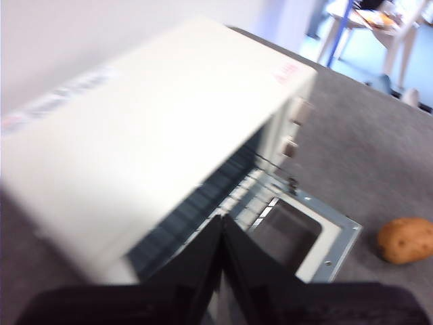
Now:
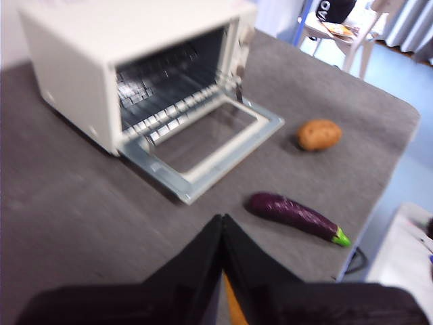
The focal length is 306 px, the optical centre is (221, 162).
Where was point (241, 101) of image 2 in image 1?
[295, 195]
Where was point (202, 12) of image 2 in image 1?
[241, 107]
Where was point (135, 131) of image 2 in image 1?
hidden
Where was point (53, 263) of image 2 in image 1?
out of view
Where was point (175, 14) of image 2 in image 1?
[202, 122]
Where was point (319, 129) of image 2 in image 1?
[414, 241]
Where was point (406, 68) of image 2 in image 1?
out of view
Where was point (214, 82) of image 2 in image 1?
[255, 167]
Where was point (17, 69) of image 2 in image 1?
hidden
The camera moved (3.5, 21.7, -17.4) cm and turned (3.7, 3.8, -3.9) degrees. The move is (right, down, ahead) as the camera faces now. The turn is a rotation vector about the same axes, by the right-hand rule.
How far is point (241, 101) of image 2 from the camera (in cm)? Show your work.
In image 1: (295, 195)
Lens distortion: small
Without the rotation = (295, 195) rotated by (-3.7, -3.8, 3.9) degrees = (271, 219)
Parallax in y = 219 − 101 = 118 px
Pixels from centre = 219 − 162 = 57 px
Depth = (focal length × move down − pixels from centre × move ahead) / parallax = (306 × 21.7 − 57 × (-17.4)) / 118 = (6640.2 − (-991.8)) / 118 = 7632 / 118 = 64.7 cm
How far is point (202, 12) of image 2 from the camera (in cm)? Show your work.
In image 1: (241, 107)
Lens distortion: small
Without the rotation = (241, 107) rotated by (-3.7, -3.8, 3.9) degrees = (224, 128)
Parallax in y = 128 − 12 = 116 px
Pixels from centre = 128 − 162 = -34 px
Depth = (focal length × move down − pixels from centre × move ahead) / parallax = (306 × 21.7 − (-34) × (-17.4)) / 116 = (6640.2 − 591.6) / 116 = 6048.6 / 116 = 52.1 cm
